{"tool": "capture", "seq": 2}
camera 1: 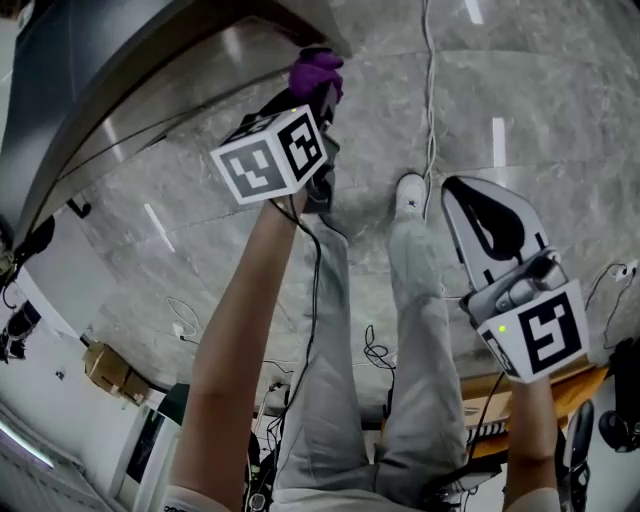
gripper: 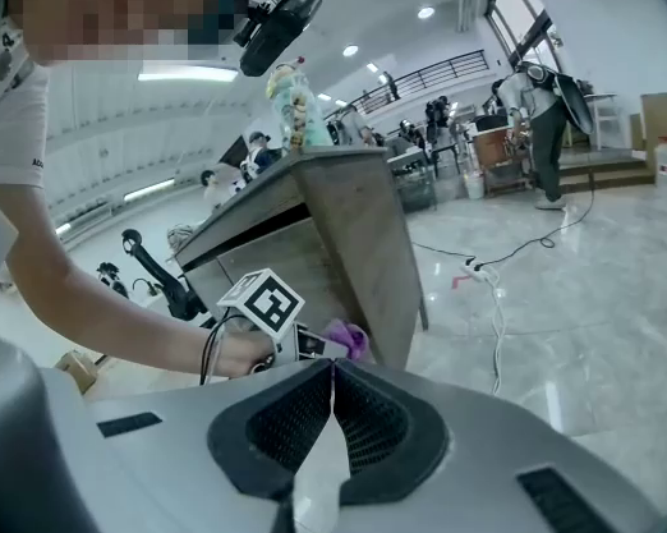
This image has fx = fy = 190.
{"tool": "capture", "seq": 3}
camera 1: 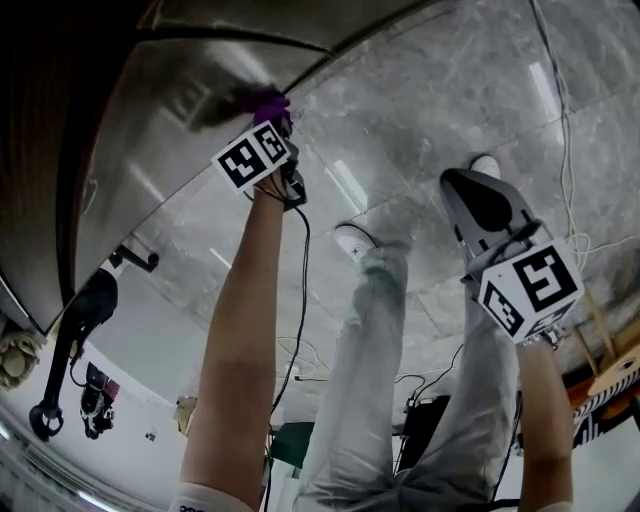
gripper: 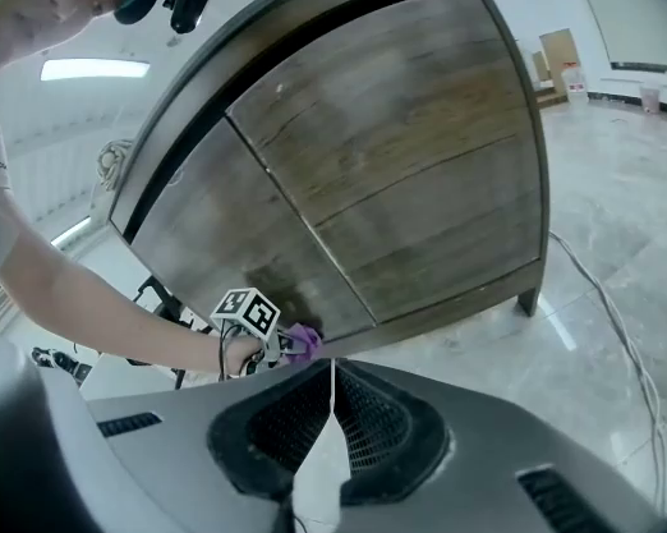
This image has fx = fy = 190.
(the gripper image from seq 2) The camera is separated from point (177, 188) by 162 inches.
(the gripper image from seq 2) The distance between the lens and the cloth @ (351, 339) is 12 inches.
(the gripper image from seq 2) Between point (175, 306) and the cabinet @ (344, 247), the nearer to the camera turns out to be the cabinet @ (344, 247).
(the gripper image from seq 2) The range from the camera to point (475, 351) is 23 inches.
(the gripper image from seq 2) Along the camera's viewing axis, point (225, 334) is 8 inches out.
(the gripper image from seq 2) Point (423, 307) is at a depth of 30 inches.
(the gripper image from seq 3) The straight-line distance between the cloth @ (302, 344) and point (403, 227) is 11 inches.
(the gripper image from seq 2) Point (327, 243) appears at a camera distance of 11 inches.
